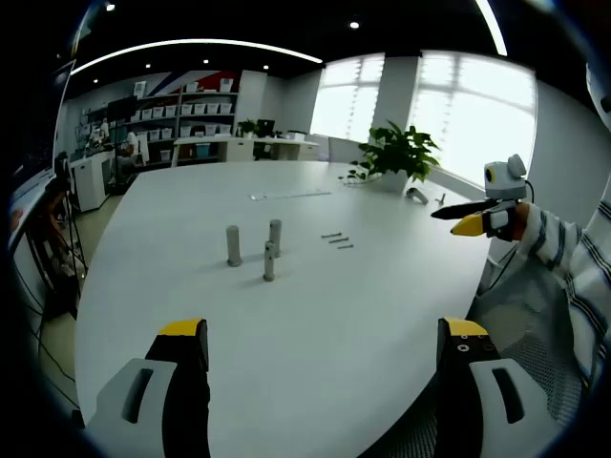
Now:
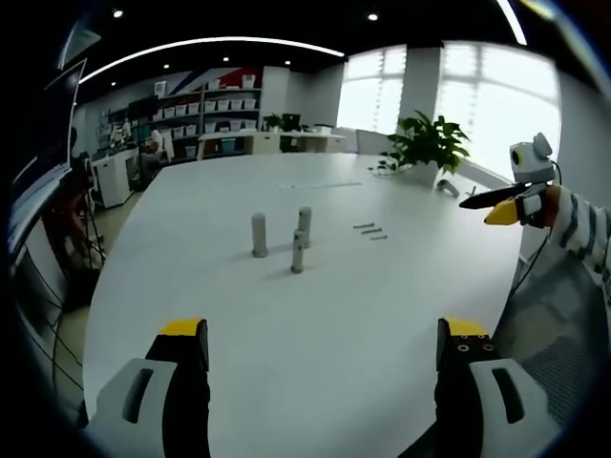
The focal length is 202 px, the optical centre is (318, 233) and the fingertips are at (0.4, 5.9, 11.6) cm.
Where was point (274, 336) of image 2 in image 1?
[251, 340]
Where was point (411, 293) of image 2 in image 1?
[381, 299]
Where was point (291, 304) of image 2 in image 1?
[265, 311]
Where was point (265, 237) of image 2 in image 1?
[239, 247]
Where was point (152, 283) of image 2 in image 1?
[134, 292]
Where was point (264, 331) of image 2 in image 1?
[242, 336]
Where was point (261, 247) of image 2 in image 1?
[235, 257]
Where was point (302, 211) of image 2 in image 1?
[272, 223]
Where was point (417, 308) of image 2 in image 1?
[389, 313]
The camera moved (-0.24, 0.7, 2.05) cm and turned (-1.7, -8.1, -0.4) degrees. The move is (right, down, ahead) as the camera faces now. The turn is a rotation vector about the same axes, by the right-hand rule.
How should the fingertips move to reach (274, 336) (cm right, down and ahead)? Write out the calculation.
Same point in image 1: (251, 340)
Lens distortion: too large to triangulate
Depth ~ 18.9 cm
Right of the camera ~ -4.7 cm
Down from the camera ~ 10.9 cm
Offset = (right, down, depth) - fingertips = (-4.7, 10.9, 18.9) - (0.4, 5.9, 11.6) = (-5.1, 5.0, 7.3) cm
Would the fingertips close on that exact spot? no
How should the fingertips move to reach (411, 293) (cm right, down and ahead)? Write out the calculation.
Same point in image 1: (381, 299)
Lens distortion: too large to triangulate
Depth ~ 26.0 cm
Right of the camera ~ 13.4 cm
Down from the camera ~ 8.7 cm
Offset = (right, down, depth) - fingertips = (13.4, 8.7, 26.0) - (0.4, 5.9, 11.6) = (13.0, 2.8, 14.4) cm
Would the fingertips close on that exact spot? no
